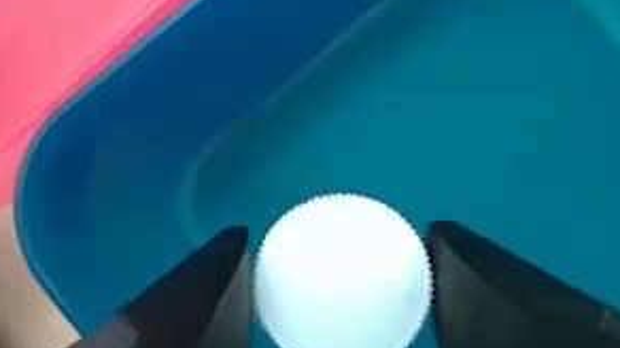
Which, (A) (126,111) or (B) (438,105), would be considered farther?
(B) (438,105)

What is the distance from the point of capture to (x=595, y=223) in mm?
168

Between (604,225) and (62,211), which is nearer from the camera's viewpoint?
(62,211)

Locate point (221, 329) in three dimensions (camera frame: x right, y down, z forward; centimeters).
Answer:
(-1.0, 1.8, 7.9)

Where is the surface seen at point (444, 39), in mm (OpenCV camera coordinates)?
(33, -33, 169)

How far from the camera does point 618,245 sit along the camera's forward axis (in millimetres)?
168

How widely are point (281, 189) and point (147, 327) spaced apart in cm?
10.1

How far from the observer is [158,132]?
0.141 meters

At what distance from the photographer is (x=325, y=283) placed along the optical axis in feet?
0.322

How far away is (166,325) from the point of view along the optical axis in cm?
7.1

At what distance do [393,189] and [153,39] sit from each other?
83mm

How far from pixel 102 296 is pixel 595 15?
129 millimetres

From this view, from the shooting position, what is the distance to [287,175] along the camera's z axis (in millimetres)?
171

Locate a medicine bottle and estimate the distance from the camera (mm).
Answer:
(342,283), 98 mm

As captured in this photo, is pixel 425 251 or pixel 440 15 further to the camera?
pixel 440 15

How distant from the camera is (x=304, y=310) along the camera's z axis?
98 mm

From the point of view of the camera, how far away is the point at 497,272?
0.282ft

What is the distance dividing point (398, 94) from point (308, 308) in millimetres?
84
